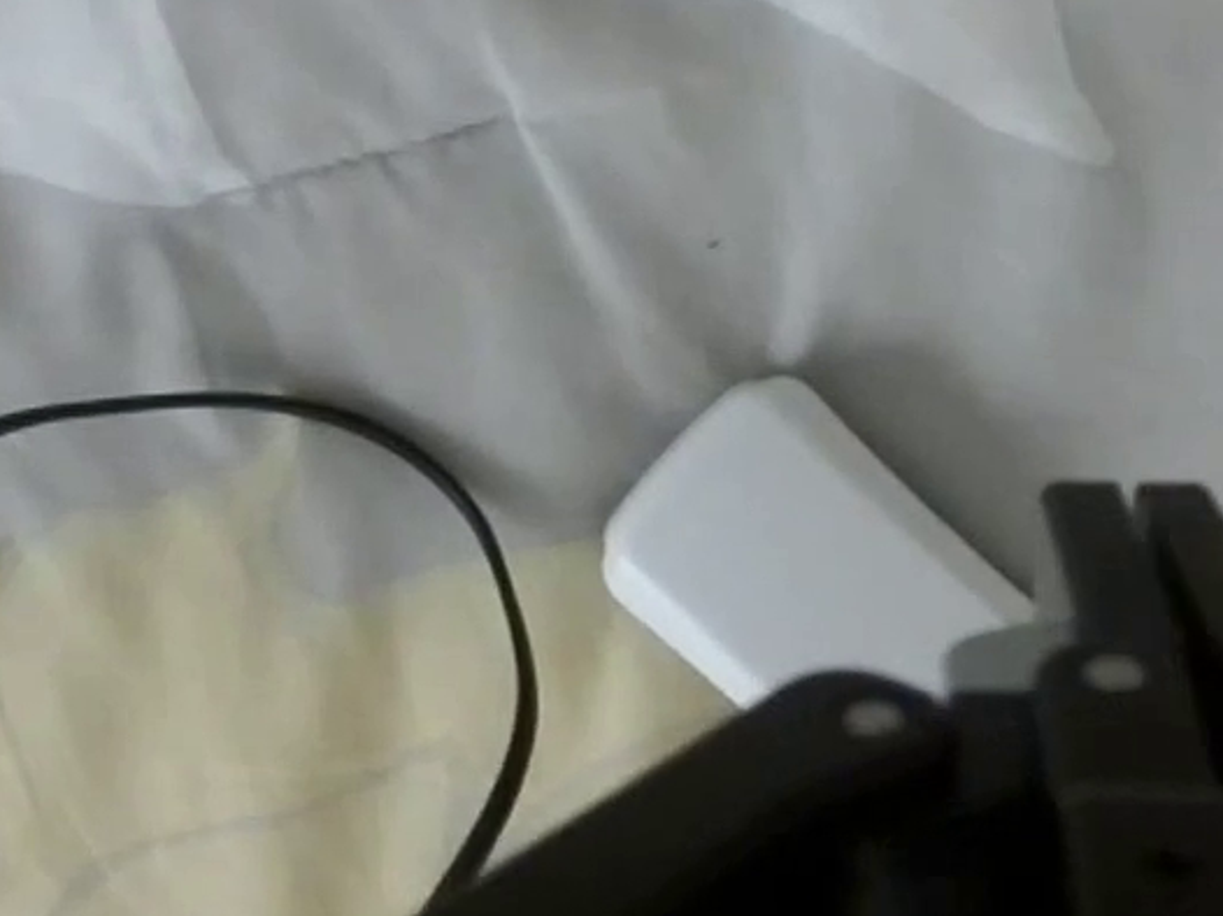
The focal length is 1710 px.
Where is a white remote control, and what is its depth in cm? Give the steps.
Position in the image: (800, 542)
Edges: (707, 677), (897, 482)
Apparent size = √((897 - 707)² + (677 - 482)²) = 272 px
Real size ≈ 4.4 cm
Depth = focal length · real size / apparent size = 1710 · 4.4 / 272 = 27.7 cm
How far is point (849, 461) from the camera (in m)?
0.28
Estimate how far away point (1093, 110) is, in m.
0.28
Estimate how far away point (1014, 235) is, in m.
0.28
